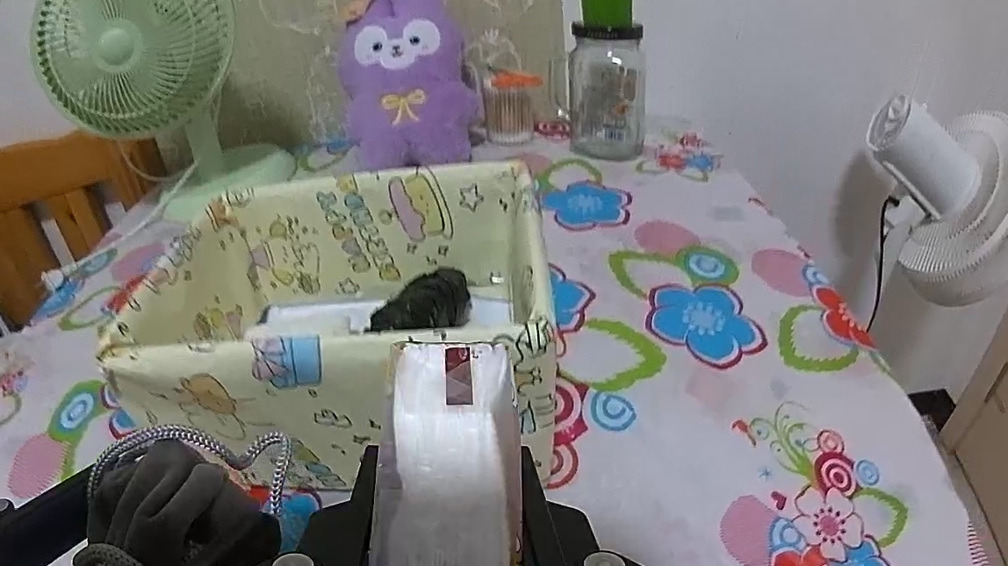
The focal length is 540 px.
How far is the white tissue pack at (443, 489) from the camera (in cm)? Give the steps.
Real size ≈ 2.5 cm
Opposite edges: (376, 487), (520, 492)
Size in pixels = sqrt((520 - 376)^2 + (492 - 487)^2) = 144 px
Depth = focal length * real size / size in pixels = 540 * 2.5 / 144 = 9.4 cm
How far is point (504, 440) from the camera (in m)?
0.10
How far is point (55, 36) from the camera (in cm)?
36.0
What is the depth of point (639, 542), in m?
0.21
